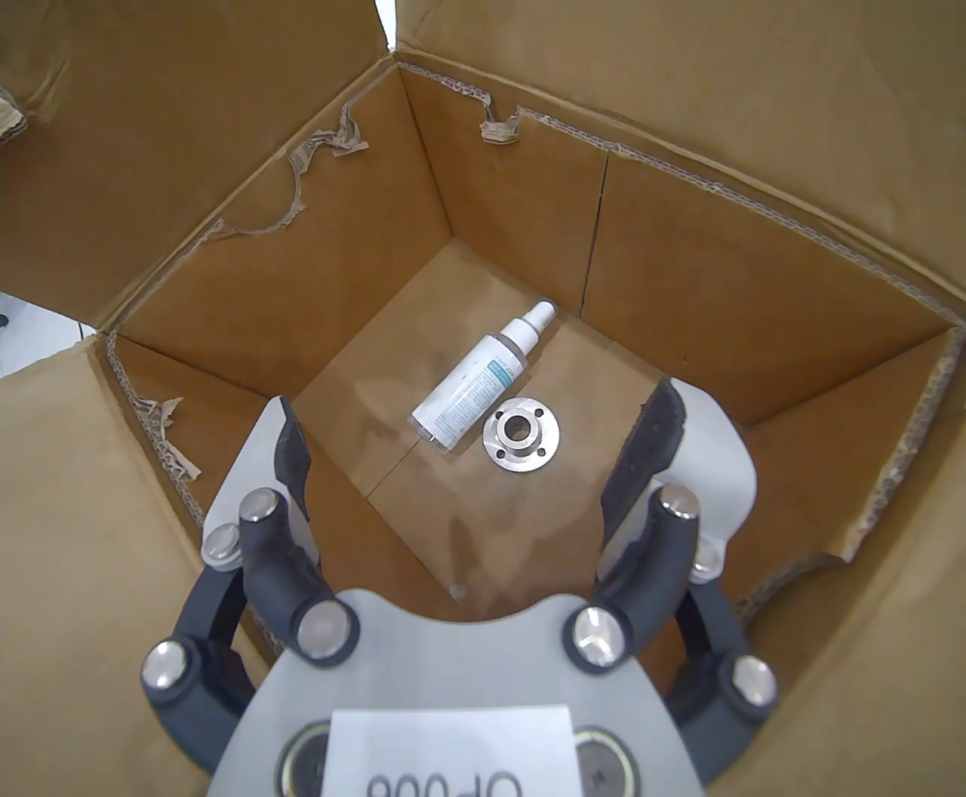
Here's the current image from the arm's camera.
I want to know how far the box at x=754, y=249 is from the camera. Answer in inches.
About 5.5 in from the camera.
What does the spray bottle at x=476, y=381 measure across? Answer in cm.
3.9 cm or so.
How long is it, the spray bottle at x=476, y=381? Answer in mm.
around 139 mm
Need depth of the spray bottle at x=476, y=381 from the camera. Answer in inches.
It's 10.2 in away.
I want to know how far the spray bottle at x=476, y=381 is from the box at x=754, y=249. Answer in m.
Somewhere around 0.172 m.
